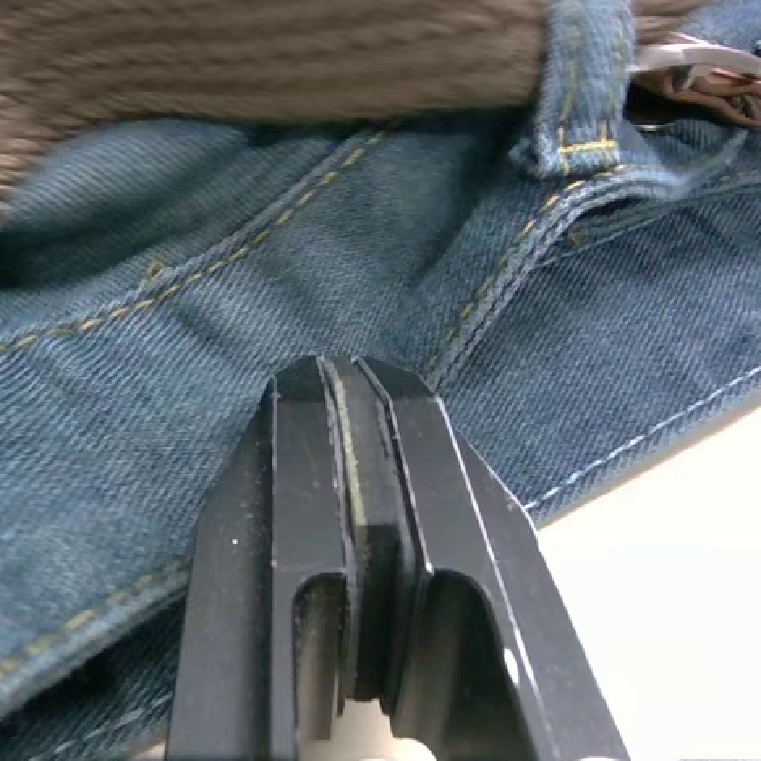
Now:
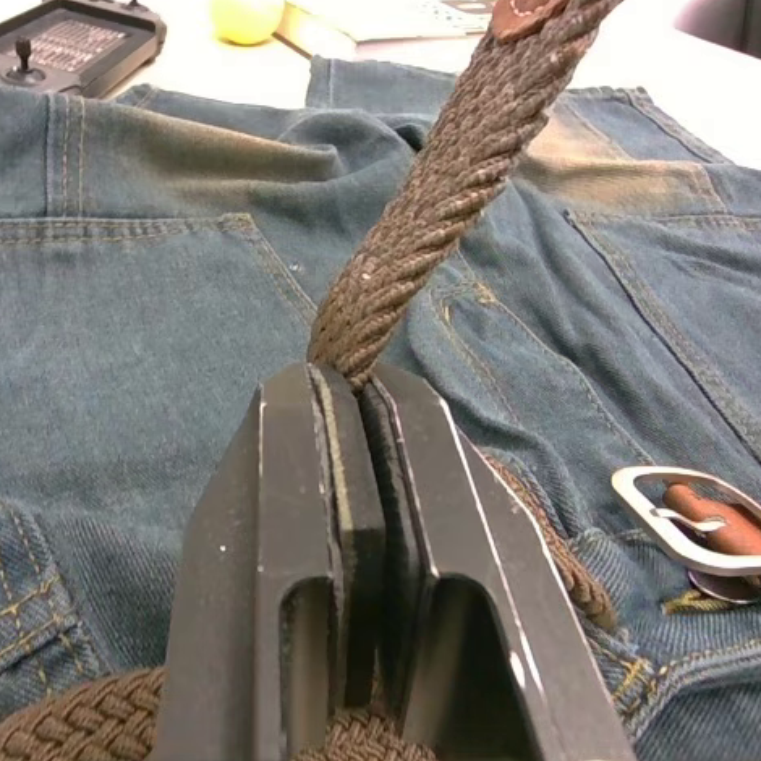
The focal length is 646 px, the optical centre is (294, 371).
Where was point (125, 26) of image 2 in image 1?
out of view
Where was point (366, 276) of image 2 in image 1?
moved
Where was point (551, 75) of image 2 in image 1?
moved
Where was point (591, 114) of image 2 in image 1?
out of view
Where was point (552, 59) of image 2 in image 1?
moved
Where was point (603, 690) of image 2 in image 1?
on the gripper
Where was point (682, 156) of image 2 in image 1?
out of view
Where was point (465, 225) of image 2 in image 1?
moved
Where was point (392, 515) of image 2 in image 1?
on the gripper
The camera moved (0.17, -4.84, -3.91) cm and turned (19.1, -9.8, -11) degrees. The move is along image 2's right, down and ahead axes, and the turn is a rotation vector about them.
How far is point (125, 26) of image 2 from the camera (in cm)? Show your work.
In image 1: out of view, so can't triangulate
Depth by eye ≈ 48.7 cm
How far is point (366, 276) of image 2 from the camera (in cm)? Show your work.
In image 1: it moved, so can't triangulate
Depth by eye ≈ 8.7 cm
